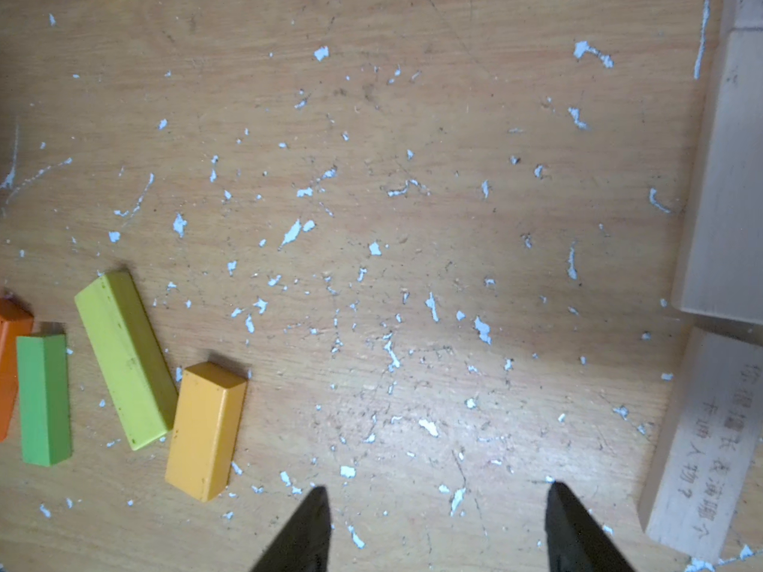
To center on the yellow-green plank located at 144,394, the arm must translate left.
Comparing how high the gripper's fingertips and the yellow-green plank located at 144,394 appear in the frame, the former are lower.
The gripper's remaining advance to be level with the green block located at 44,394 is 5 inches.
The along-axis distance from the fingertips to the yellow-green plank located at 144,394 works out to 4 inches.
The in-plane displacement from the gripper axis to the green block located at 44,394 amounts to 9 inches left and 3 inches down.
